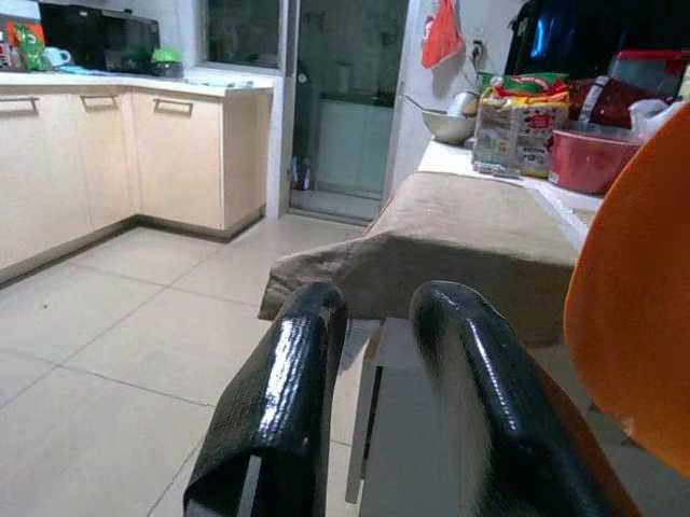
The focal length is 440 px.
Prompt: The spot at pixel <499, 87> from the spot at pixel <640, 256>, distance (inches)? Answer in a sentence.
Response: The 3D distance between the spot at pixel <499, 87> and the spot at pixel <640, 256> comes to 24.6 inches.

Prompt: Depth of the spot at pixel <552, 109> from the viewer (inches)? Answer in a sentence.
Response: The spot at pixel <552, 109> is at a depth of 28.5 inches.

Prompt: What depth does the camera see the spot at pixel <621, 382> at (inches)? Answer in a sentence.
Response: The z-distance from the camera to the spot at pixel <621, 382> is 10.7 inches.

